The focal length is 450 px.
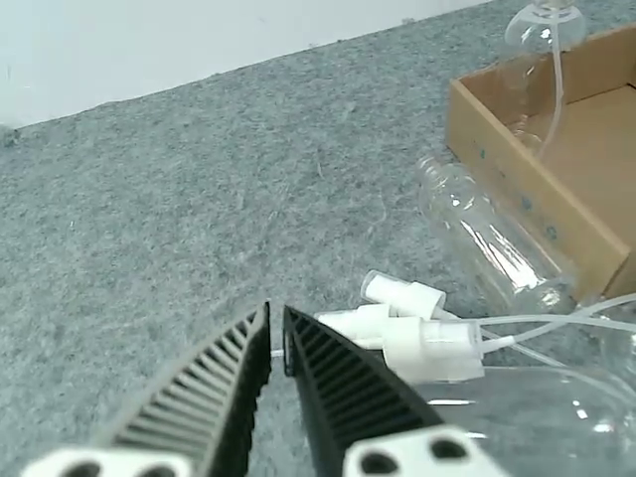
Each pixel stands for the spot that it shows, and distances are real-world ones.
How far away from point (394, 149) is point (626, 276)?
0.20 meters

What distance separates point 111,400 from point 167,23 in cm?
38.1

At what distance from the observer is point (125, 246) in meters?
0.35

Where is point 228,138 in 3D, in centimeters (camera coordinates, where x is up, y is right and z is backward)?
(9.7, -8.3, -41.7)

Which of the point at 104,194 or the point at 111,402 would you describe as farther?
the point at 104,194

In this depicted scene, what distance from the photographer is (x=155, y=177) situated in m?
0.39

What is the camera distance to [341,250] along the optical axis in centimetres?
31.4

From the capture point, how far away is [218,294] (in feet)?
1.00

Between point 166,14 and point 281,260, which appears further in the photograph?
point 166,14

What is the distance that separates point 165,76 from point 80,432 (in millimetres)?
384

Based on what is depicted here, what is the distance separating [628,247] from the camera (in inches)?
8.68

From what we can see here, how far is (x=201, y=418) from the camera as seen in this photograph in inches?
3.31

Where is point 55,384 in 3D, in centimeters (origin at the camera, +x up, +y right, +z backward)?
(-8.9, -16.5, -28.4)

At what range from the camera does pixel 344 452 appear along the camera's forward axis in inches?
3.10

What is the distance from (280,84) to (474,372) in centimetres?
35.1

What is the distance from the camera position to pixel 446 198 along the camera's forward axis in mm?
328

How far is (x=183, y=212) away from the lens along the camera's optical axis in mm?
363

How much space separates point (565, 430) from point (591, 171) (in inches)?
8.24

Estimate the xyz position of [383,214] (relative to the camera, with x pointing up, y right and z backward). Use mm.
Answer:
(21, 49, -330)

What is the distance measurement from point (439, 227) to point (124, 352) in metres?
0.23

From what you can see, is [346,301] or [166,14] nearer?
[346,301]
